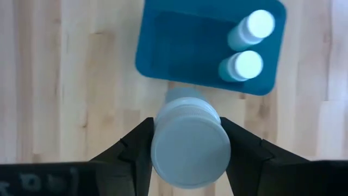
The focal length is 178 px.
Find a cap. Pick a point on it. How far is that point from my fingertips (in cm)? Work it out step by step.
Where the fingertips would meet: at (189, 127), depth: about 10.9 cm
Cap: at (189, 147), depth: about 8.0 cm
Forward = object depth - fingertip depth = 8.0 - 10.9 = -2.9 cm
Right of the fingertips: about -0.3 cm
Down from the fingertips: about 0.4 cm
Total distance = sqrt(forward^2 + right^2 + down^2) = sqrt((-2.9)^2 + (-0.3)^2 + 0.4^2) = 2.9 cm
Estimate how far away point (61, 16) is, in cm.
28.4
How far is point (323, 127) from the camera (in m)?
0.322
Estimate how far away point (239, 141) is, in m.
0.077
